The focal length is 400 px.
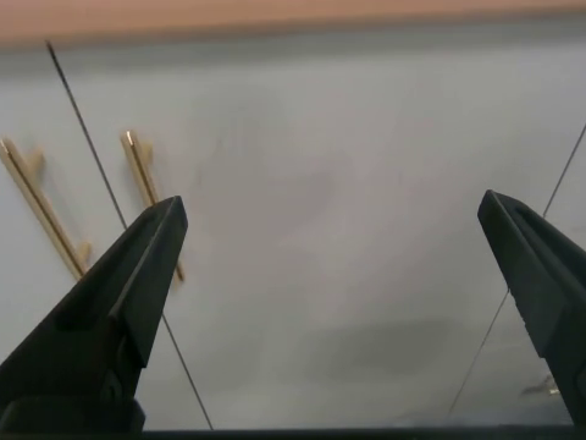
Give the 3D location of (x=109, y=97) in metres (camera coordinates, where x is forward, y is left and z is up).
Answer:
(0.249, 0.115, 0.077)

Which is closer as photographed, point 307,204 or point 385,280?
point 307,204

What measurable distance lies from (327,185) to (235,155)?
0.078m

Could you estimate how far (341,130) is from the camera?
0.285 metres

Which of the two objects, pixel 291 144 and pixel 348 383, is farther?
pixel 348 383

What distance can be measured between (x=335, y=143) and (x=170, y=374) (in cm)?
36.8

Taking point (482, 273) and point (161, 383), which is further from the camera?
point (161, 383)

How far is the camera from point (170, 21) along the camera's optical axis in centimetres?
22.2

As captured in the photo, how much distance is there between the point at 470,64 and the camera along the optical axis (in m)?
0.261

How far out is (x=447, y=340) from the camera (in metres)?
0.513

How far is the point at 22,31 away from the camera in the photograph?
0.717 ft

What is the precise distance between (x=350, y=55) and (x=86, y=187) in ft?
0.690

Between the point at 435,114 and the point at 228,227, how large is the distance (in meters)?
0.186

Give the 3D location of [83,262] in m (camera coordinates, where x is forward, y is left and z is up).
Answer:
(0.340, 0.180, -0.036)

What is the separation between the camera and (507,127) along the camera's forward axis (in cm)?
29.9

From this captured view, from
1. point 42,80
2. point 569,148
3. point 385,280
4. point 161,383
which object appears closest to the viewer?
point 42,80

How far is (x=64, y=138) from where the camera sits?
0.265 m

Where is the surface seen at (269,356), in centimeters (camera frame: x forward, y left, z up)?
(49.0, 3.0, -17.0)

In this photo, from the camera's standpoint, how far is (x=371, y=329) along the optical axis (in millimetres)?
472

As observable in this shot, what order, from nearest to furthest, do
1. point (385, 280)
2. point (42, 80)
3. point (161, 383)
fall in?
point (42, 80) → point (385, 280) → point (161, 383)

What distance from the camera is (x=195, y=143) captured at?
27.8 cm

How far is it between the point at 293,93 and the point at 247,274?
0.609 feet

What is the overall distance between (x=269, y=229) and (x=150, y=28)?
0.580ft
